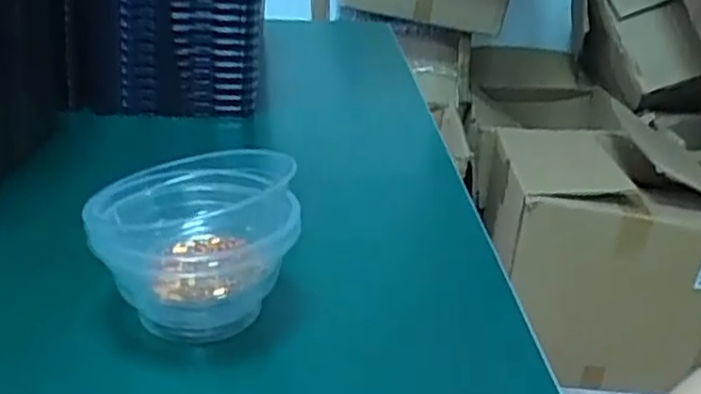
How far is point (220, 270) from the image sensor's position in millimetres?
389

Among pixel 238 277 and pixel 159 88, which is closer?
pixel 238 277

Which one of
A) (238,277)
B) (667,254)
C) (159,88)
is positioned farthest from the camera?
(667,254)

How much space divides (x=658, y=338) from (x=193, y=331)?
1434mm

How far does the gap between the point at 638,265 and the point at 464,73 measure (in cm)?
91.7

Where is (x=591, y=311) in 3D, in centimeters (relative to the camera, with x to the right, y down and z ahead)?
(51.1, 24.3, 157.5)

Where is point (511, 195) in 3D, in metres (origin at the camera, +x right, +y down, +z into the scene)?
(0.379, -0.003, 1.753)

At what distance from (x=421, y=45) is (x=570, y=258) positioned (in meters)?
0.800

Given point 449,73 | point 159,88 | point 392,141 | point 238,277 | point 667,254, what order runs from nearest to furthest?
point 238,277, point 159,88, point 392,141, point 667,254, point 449,73

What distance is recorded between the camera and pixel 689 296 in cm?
156.9

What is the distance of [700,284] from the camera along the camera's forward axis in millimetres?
1556

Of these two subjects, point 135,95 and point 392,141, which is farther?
point 392,141

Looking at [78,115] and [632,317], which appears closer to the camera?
[78,115]

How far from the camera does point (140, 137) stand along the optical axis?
0.700 metres

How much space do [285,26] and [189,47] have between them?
0.588 m

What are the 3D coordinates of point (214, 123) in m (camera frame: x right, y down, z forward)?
(-0.136, -0.074, 0.741)

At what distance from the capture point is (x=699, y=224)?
1.541 meters

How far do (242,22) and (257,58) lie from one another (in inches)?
2.33

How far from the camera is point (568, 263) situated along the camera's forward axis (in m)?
1.533

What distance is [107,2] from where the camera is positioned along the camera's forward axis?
27.11 inches

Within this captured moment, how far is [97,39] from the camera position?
702mm

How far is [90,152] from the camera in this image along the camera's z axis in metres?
0.667

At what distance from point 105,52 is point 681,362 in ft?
4.667
